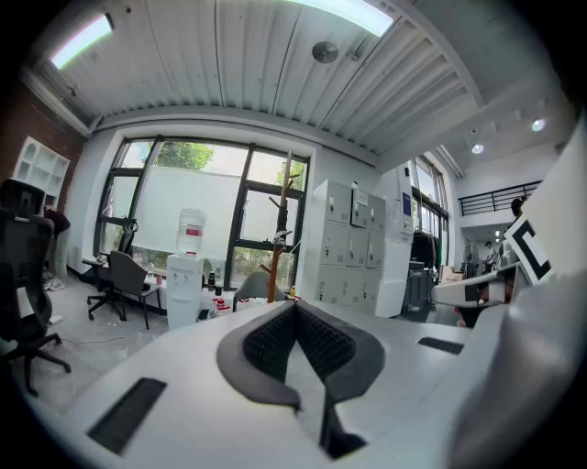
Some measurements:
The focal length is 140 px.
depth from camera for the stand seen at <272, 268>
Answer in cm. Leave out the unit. 79
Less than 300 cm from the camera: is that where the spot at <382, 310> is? Yes.
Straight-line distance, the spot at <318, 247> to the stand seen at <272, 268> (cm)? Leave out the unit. 72
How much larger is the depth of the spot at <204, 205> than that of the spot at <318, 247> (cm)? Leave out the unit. 33
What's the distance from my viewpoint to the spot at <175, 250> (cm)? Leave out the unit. 158
